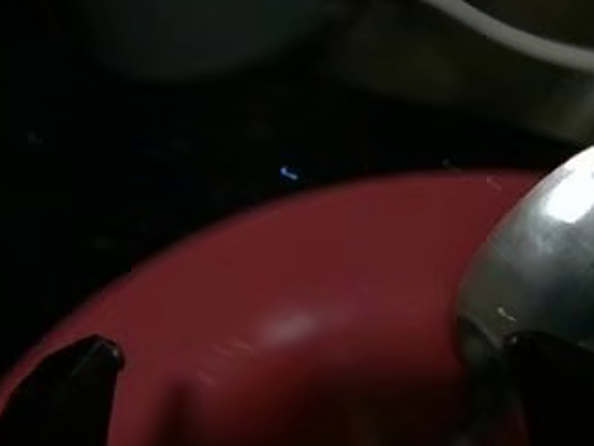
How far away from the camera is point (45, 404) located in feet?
0.28

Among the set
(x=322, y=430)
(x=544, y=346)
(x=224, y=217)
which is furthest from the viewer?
(x=224, y=217)

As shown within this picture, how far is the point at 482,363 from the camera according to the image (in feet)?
0.53

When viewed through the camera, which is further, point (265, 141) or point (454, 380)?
point (265, 141)

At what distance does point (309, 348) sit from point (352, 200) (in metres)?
0.04

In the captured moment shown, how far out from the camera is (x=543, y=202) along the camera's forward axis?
16.7 centimetres

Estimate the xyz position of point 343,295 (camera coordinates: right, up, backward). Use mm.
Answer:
(11, -17, -184)

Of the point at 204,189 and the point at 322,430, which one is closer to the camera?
the point at 322,430

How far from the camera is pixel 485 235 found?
0.18 meters

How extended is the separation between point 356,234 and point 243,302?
0.03m

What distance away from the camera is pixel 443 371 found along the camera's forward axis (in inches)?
6.58

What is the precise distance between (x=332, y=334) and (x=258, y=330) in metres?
0.02

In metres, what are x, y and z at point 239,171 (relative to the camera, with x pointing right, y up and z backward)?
(-0.019, 0.017, -0.243)

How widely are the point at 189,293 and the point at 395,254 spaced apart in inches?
2.00

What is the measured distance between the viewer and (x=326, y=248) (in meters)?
0.19

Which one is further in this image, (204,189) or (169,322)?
(204,189)

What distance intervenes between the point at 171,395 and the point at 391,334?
52 millimetres

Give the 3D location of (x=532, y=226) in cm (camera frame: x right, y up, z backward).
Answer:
(5.1, -0.1, -16.7)

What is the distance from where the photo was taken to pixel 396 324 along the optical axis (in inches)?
6.99

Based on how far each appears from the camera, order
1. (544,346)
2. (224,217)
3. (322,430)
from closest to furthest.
(544,346)
(322,430)
(224,217)

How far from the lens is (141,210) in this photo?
9.41 inches

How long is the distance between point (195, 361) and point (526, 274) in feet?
0.25

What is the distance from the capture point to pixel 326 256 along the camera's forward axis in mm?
187
